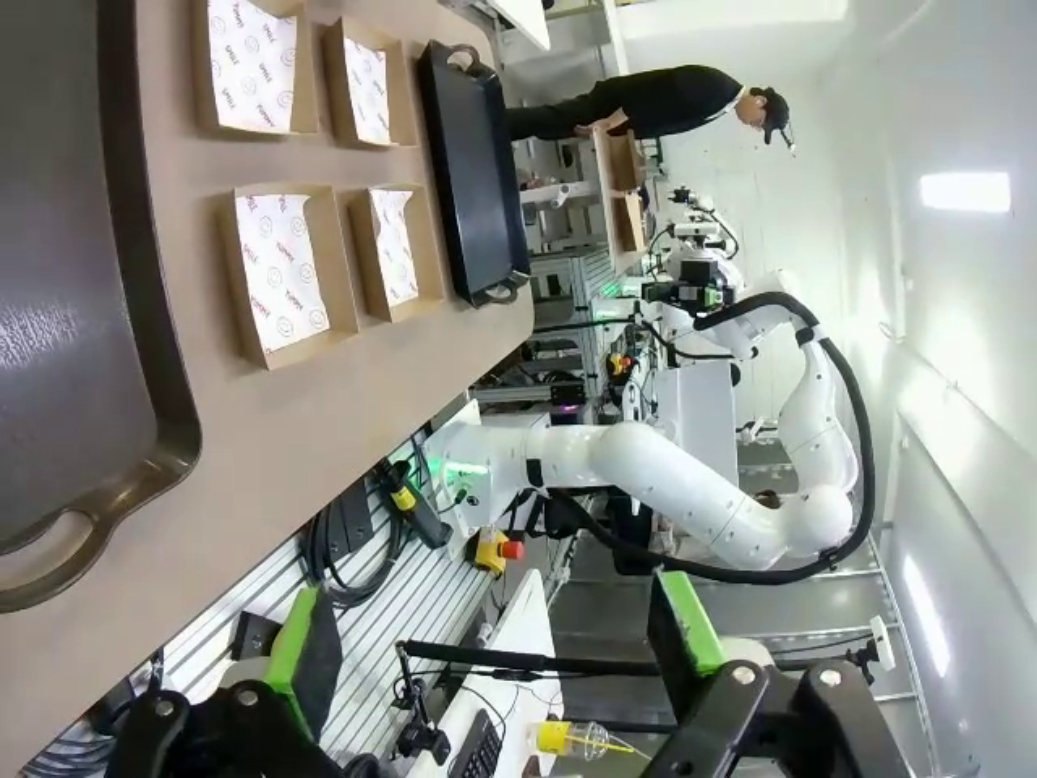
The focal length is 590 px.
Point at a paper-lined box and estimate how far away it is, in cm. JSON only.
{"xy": [405, 258], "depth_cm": 68.9}
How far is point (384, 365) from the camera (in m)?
0.64
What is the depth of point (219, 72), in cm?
39.1
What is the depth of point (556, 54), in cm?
363.0
